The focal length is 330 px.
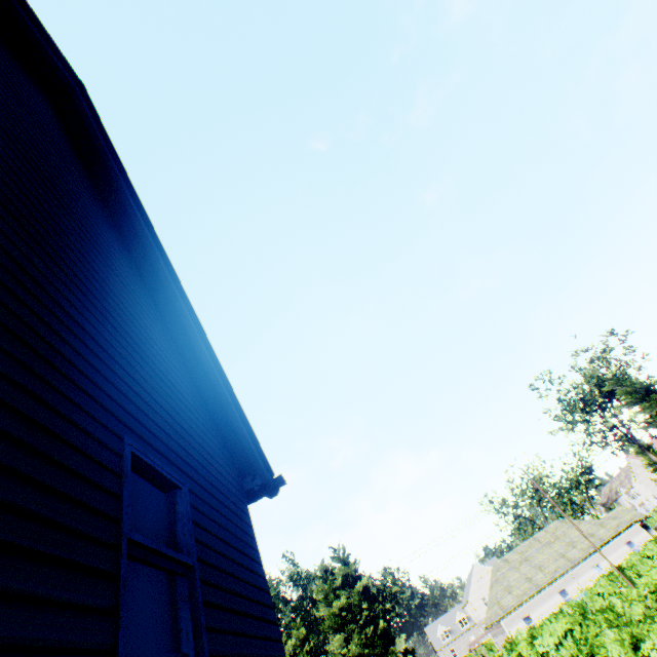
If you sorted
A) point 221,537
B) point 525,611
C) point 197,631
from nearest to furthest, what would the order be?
1. point 197,631
2. point 221,537
3. point 525,611

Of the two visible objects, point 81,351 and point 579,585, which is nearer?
point 81,351

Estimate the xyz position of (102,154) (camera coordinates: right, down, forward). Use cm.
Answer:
(-335, -257, 486)

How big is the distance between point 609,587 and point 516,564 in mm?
13772

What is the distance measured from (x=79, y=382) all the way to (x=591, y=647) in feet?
50.2

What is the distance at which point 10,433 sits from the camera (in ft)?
5.48

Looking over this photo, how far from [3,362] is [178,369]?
10.1ft

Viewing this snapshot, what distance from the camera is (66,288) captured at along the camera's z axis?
283cm

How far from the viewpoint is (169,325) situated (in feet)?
17.2

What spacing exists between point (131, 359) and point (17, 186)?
1787mm

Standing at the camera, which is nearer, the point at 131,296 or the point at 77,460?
the point at 77,460

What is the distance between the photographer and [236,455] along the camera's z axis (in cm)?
543

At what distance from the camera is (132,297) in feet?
14.4

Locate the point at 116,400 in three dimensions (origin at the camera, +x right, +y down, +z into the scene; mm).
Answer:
(-1801, 615, 2791)

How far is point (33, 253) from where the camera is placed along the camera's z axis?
8.54 feet

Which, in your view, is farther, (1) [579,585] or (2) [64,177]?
(1) [579,585]

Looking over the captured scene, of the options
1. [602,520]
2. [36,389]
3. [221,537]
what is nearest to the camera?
[36,389]

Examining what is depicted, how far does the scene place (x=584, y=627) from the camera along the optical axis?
37.2 ft

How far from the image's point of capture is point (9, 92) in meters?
3.57

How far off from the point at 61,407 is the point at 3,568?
3.20 ft

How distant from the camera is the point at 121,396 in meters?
2.91

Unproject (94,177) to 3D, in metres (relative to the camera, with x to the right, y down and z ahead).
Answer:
(-3.57, -2.31, 5.02)

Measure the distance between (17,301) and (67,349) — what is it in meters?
0.45
